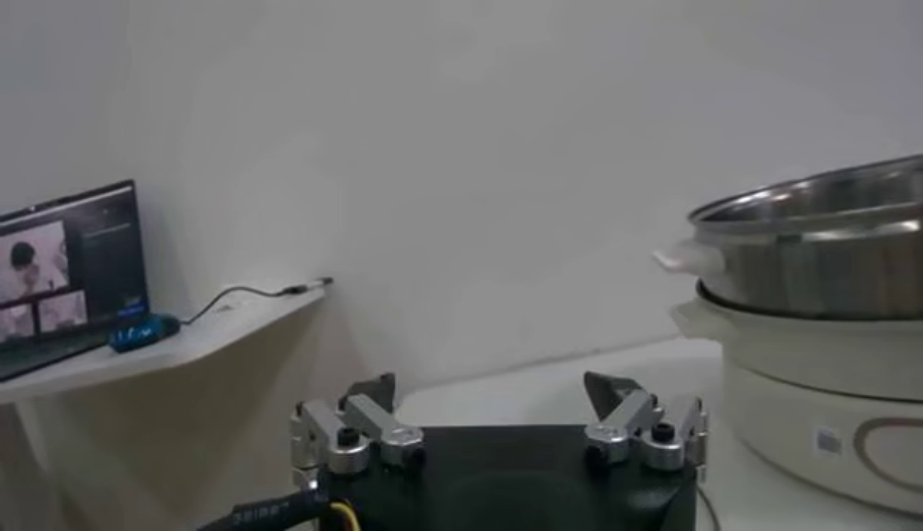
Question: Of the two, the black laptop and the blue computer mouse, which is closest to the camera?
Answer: the blue computer mouse

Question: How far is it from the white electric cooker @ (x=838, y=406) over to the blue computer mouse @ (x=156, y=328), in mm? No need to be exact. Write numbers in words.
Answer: six hundred seventy-six millimetres

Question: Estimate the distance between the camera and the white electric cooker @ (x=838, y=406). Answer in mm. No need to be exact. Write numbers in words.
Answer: three hundred twenty-seven millimetres

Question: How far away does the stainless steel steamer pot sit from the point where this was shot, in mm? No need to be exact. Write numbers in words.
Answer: two hundred ninety-nine millimetres

